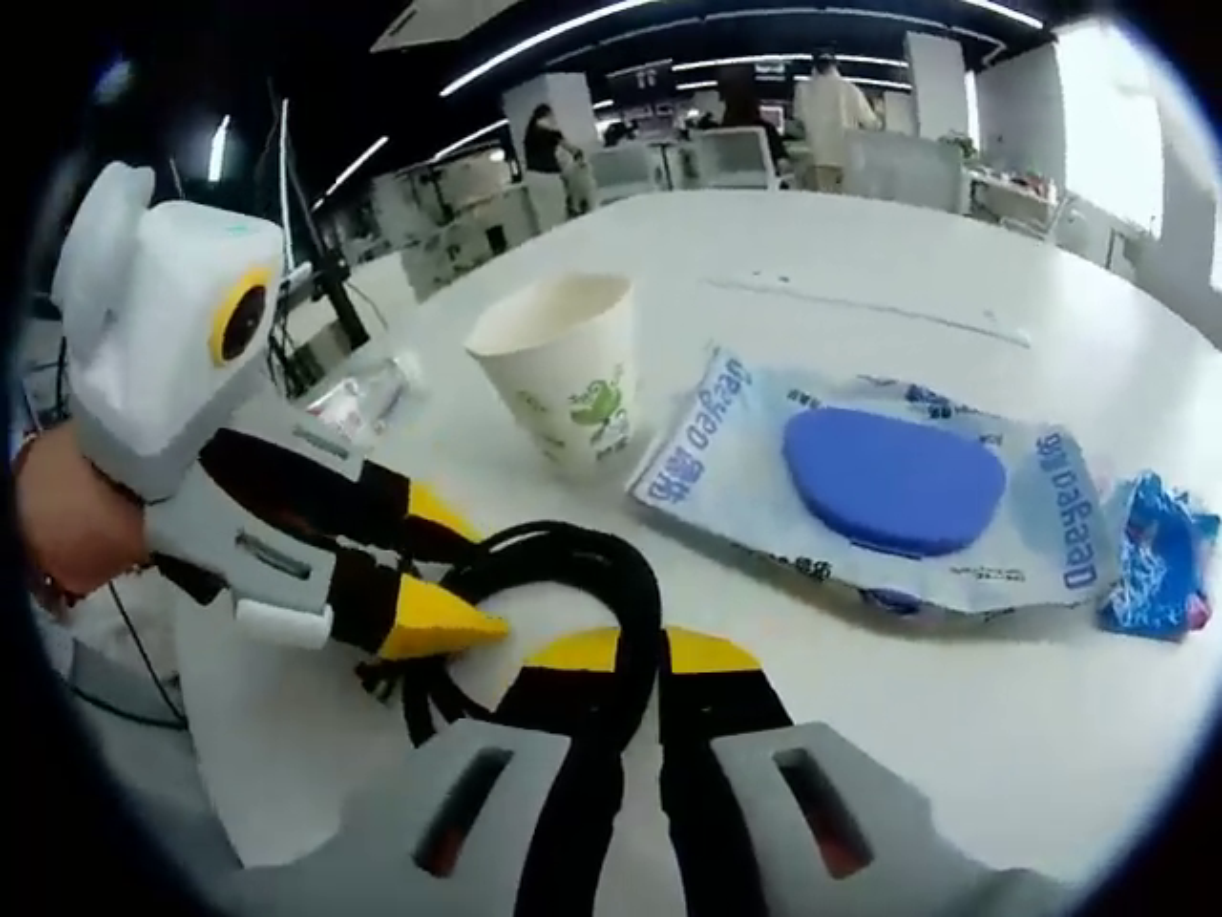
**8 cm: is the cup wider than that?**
nope

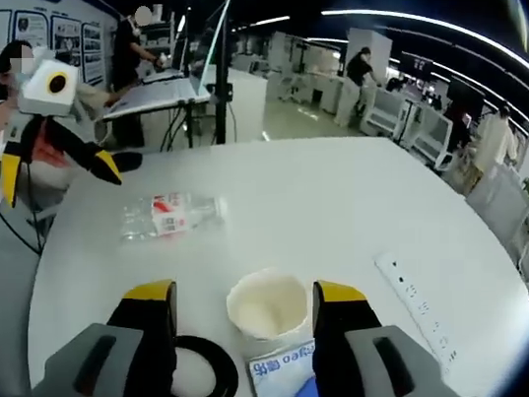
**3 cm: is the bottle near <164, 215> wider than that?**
yep

